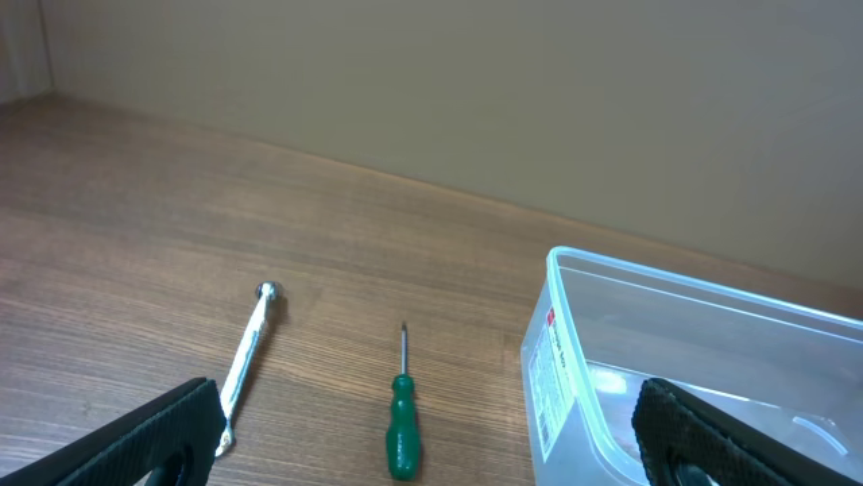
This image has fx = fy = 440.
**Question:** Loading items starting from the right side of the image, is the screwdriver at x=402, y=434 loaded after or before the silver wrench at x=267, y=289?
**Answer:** before

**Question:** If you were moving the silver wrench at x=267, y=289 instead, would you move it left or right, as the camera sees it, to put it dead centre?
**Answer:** right

